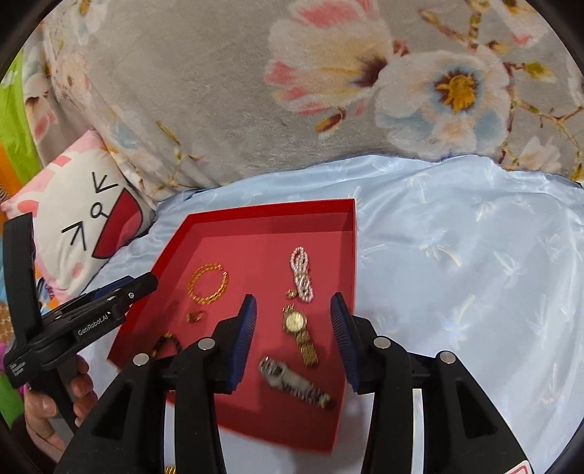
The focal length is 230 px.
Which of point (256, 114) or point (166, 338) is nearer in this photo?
point (166, 338)

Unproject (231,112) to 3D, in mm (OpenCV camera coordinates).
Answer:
(-97, -209, 301)

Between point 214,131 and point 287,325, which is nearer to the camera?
point 287,325

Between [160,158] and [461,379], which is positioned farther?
[160,158]

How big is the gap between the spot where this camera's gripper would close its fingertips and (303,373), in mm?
86

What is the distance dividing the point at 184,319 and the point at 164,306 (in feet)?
0.14

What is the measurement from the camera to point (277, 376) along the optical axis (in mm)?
168

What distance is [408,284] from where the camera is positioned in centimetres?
20.4

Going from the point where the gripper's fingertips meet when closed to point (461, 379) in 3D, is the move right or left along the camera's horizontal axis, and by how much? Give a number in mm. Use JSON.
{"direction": "right", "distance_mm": 57}

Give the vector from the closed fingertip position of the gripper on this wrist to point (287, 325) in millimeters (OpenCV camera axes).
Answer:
(-6, 39, 73)

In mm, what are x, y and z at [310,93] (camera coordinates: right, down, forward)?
(24, -208, 259)

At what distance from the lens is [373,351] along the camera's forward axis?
7.3 cm

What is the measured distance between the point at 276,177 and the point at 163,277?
9.35 inches

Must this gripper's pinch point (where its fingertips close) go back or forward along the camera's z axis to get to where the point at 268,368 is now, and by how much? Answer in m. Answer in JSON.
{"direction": "forward", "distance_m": 0.043}

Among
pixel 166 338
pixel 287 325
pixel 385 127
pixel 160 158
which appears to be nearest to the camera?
pixel 287 325

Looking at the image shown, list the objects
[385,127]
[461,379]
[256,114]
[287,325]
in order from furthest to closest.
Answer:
[256,114] → [385,127] → [287,325] → [461,379]

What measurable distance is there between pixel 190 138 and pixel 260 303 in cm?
31.9

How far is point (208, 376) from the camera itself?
0.210 feet

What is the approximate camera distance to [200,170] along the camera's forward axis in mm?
413

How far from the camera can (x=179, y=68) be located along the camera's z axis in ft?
0.76

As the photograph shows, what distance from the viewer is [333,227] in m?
0.28

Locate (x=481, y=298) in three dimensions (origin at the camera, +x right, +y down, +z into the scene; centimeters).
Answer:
(18.3, 5.2, 15.8)

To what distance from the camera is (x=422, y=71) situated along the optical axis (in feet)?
0.60

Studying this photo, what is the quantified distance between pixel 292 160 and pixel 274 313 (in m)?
0.26

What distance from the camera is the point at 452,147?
0.858 feet

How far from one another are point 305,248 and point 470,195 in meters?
0.23

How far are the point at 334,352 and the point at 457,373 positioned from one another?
0.14m
